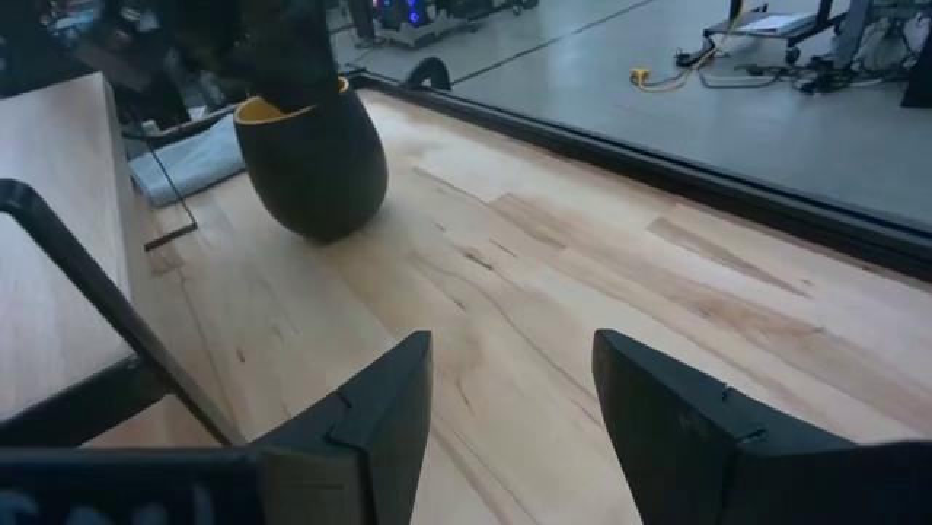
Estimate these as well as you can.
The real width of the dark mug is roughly 4 inches.
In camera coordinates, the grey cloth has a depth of 22 inches.
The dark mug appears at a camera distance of 13 inches.
